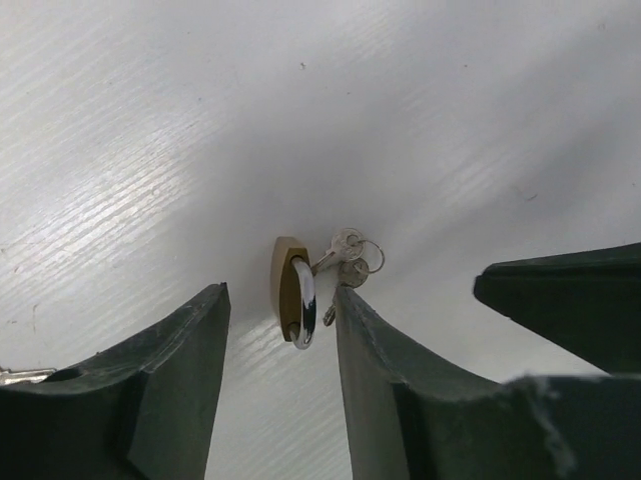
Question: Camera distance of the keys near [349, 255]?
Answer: 19.1 cm

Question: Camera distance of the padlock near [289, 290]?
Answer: 15.6 cm

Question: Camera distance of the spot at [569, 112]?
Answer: 20.7 cm

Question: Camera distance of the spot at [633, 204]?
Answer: 22.4 cm

